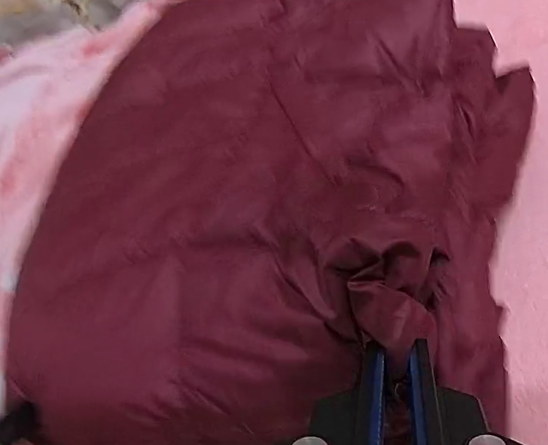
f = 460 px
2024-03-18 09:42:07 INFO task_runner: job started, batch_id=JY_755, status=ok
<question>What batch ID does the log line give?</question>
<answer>The batch ID is JY_755.</answer>
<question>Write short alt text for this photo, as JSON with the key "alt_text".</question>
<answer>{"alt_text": "A gripper pinching a bunched-up part of a dark red padded garment lying on a pink surface"}</answer>
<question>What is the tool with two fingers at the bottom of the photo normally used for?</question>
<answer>It is used for gripping and holding things.</answer>
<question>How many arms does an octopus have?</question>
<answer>Eight arms</answer>
<question>Estimate the camera's range to the jacket near (x=273, y=189). I need it in centimetres.</question>
<answer>16.5</answer>
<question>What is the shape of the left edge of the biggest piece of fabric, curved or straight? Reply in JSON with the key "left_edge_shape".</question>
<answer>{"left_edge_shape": "curved"}</answer>
